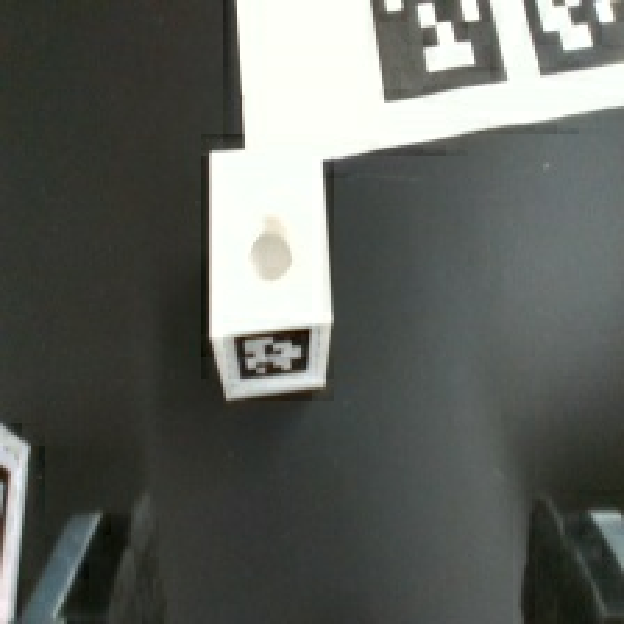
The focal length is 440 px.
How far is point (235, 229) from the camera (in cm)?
11.4
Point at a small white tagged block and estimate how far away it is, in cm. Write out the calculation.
Location: (271, 316)
Endpoints: (210, 275), (327, 275)
Apparent size = 327 - 210 = 117 px
Physical size ≈ 2.9 cm
Distance from the camera = focal length · physical size / apparent size = 440 · 2.9 / 117 = 10.9 cm
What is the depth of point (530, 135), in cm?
16.1
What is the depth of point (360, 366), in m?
0.14
